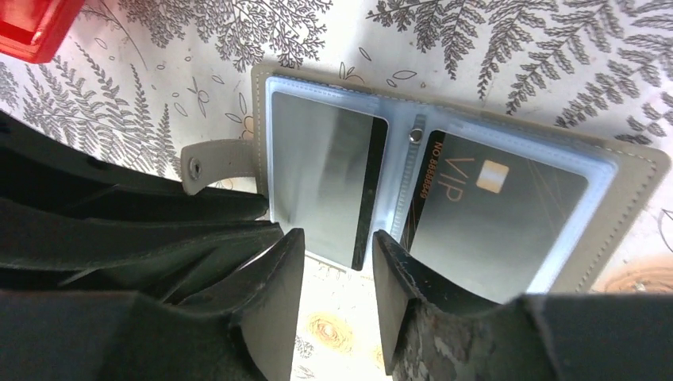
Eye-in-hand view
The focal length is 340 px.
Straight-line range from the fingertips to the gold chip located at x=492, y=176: 6.6 centimetres.
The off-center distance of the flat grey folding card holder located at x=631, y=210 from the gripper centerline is 10.5 centimetres right.
